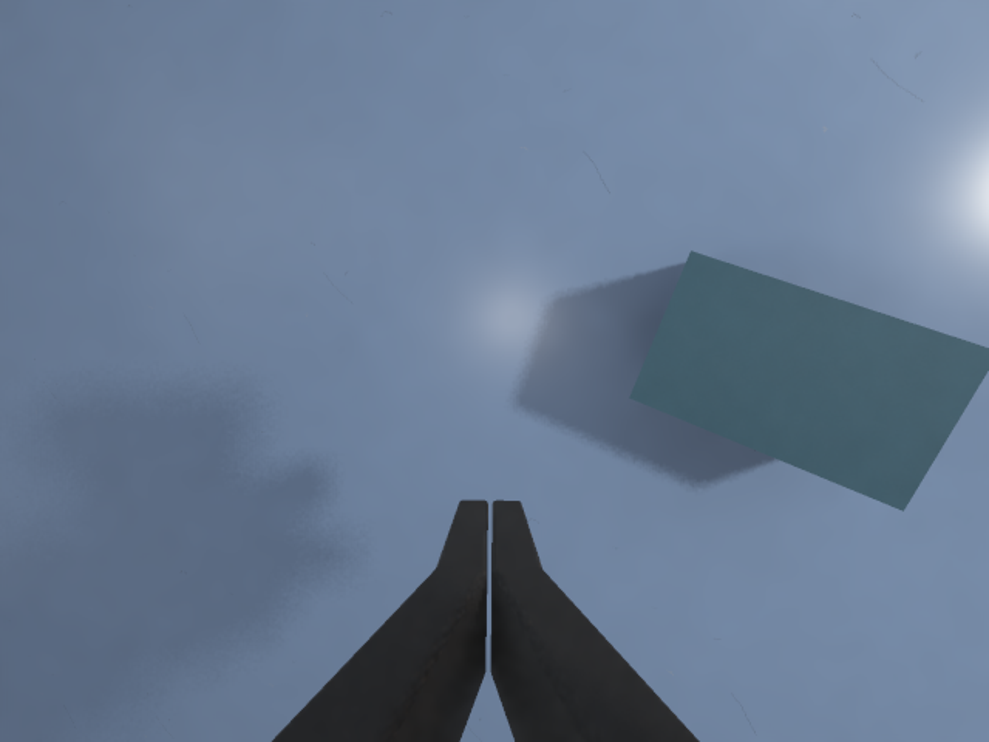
Q1. Is the block still farther away than 20 mm along the line the tool tip is pointing? Return a boolean.
A1. true

Q2. what's the side-to-side gap from the fingers to the block
A2. right by 90 mm

Q3. Which gripper-frame move puts the fingers right at the surface at x=575, y=238?
A3. right by 38 mm, up by 68 mm, forward by 155 mm

Q4. What forward distance along the approach axis separates the fingertips from the surface at x=652, y=316?
A4. 143 mm

Q5. Give the along-axis distance from the fingertip plane to the surface at x=645, y=13.
A5. 147 mm

Q6. Looking at the gripper, is the surface at x=652, y=316 off to its left or its right?
A6. right

Q7. Determine whether the surface at x=645, y=13 is positioned to the right of the gripper in the frame. Return a boolean.
A7. true

